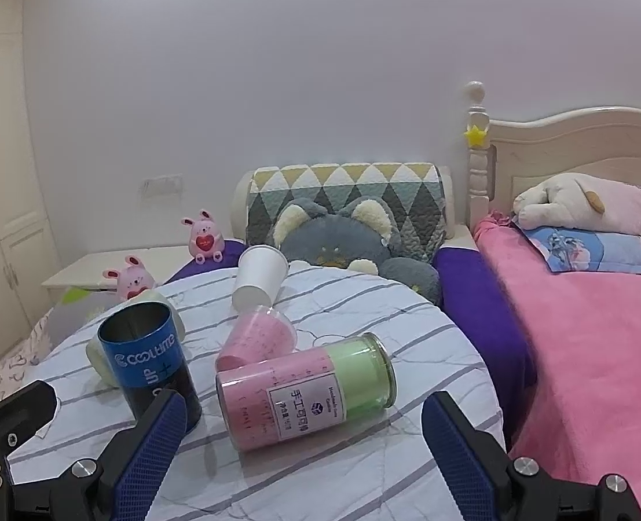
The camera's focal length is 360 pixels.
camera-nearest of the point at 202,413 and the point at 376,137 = point at 202,413
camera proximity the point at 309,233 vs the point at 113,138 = point at 309,233
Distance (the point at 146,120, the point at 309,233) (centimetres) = 92.6
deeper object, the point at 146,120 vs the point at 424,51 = point at 146,120
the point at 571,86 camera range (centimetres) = 93.8
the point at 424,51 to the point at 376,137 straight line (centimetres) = 36.2
